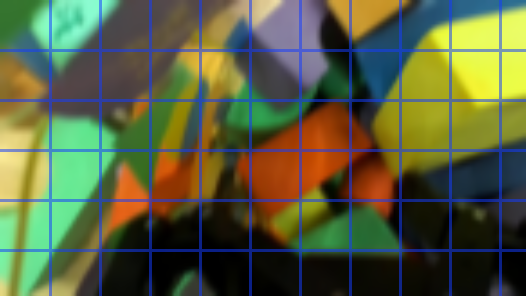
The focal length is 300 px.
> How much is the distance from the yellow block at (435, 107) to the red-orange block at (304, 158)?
Measured in 3D, the distance from the yellow block at (435, 107) to the red-orange block at (304, 158) is 7.3 cm.
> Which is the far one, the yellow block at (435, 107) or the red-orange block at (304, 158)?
When the yellow block at (435, 107) and the red-orange block at (304, 158) are compared by camera distance, the farther is the red-orange block.
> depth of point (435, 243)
The depth of point (435, 243) is 12.9 cm.
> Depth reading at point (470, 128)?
Point (470, 128) has a depth from the camera of 11.2 cm.
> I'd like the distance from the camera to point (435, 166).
The camera is separated from point (435, 166) by 15.2 cm.
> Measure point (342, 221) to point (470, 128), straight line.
The real-world distance between point (342, 221) and point (470, 128) is approximately 8.3 cm.
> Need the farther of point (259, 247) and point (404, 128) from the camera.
Comparing point (259, 247) with point (404, 128), the object at greater depth is point (404, 128).
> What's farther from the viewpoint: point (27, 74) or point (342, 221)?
Of point (27, 74) and point (342, 221), the one farther from the camera is point (27, 74).
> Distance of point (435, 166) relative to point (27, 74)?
The distance of point (27, 74) from point (435, 166) is about 32.5 cm.
